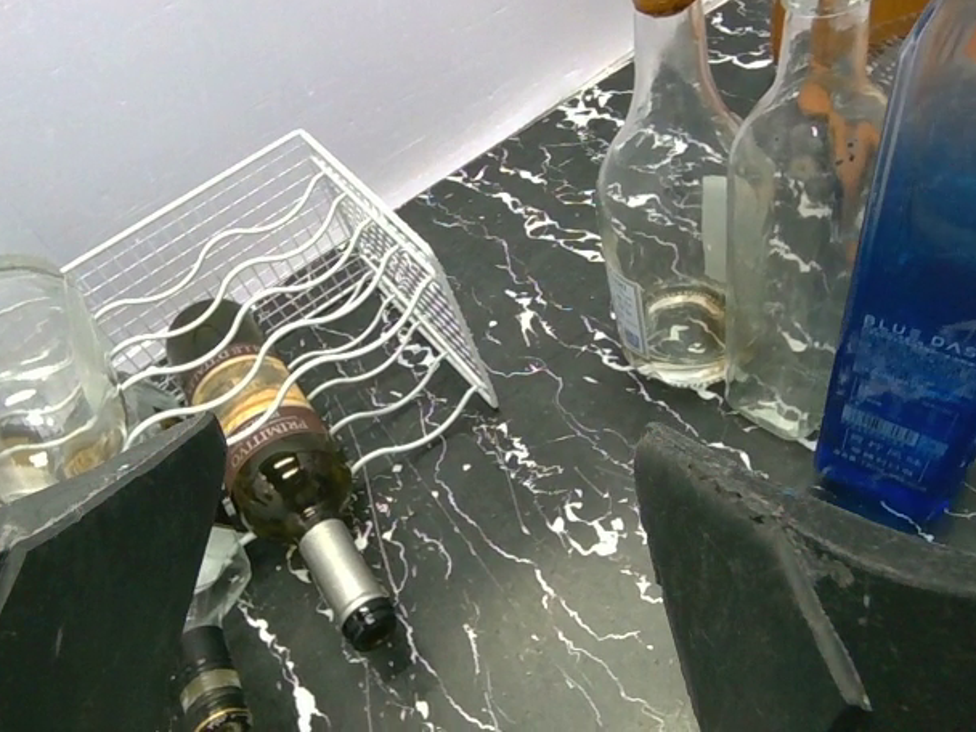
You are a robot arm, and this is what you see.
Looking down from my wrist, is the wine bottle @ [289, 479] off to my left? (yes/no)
Yes.

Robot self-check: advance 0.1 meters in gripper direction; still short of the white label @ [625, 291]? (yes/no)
Yes.

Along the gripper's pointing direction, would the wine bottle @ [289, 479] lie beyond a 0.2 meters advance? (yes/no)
No.

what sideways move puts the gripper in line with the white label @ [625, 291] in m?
Just about 0.112 meters right.

